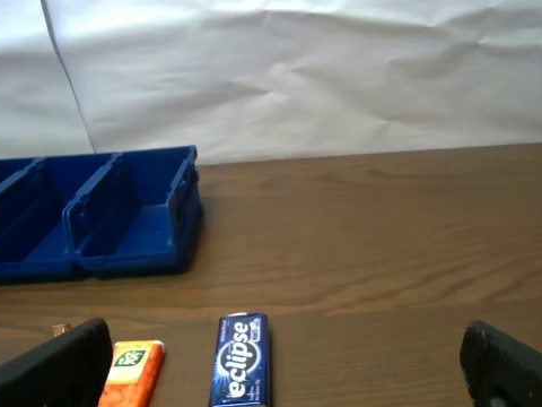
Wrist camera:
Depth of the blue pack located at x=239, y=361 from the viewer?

26.1 cm.

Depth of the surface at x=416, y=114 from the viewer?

59.0 cm.

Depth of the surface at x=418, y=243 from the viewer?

40.0 cm.

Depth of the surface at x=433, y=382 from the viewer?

25.8 cm.

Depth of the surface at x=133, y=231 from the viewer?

46.2 cm.

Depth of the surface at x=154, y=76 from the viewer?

55.2 cm.

